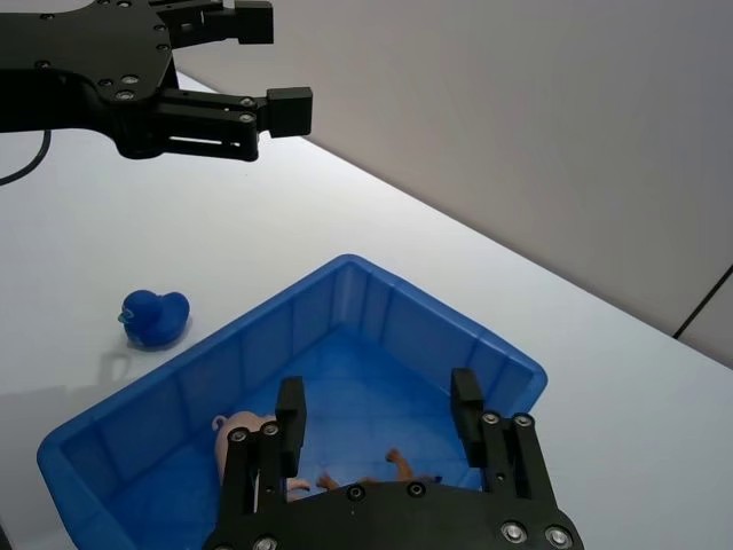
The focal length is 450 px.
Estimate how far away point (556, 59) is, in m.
0.430
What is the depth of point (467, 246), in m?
0.530
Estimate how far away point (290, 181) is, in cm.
59.0
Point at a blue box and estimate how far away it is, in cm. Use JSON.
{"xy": [375, 346], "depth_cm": 38.6}
